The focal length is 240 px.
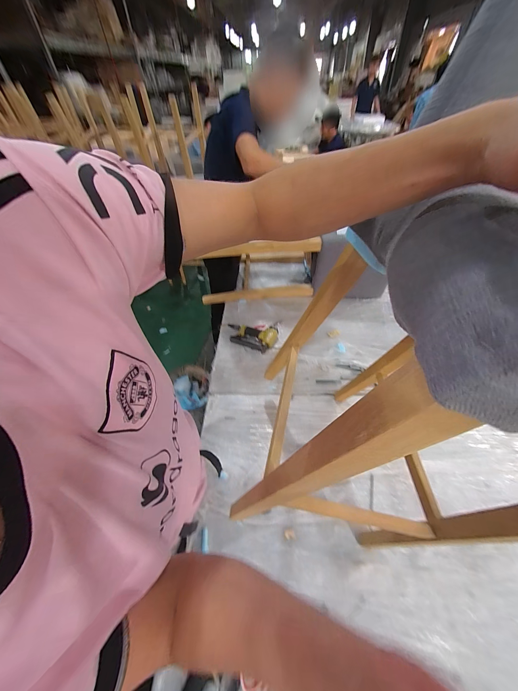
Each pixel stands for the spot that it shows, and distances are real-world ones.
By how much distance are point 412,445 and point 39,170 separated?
0.33m

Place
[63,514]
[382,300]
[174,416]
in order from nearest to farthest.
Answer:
[63,514] → [174,416] → [382,300]

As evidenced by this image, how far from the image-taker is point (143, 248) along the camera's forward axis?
8.50 inches

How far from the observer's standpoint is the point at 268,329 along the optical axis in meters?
1.12

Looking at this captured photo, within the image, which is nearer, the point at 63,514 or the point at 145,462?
the point at 63,514

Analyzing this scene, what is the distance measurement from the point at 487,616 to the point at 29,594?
0.88 meters

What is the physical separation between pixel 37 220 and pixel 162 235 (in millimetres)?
88

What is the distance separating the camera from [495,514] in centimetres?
38.6

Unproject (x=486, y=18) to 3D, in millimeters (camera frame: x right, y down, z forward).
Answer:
(260, -372, 278)

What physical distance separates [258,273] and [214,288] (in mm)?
330

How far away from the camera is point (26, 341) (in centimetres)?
15.4

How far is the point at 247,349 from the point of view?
1.09m

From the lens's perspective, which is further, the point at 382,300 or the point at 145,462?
the point at 382,300

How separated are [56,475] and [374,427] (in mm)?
237

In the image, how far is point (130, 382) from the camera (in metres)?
0.22

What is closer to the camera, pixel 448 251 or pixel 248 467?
pixel 448 251

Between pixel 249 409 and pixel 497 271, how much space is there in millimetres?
826

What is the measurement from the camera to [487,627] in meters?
0.53

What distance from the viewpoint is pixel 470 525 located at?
16.46 inches

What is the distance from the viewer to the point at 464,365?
0.441 ft

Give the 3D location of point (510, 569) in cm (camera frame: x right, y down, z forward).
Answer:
(61.5, 54.6, 59.6)

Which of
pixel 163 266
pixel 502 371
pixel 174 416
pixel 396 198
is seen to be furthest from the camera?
pixel 174 416

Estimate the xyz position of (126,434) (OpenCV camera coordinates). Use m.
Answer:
(-0.120, 0.081, 0.223)
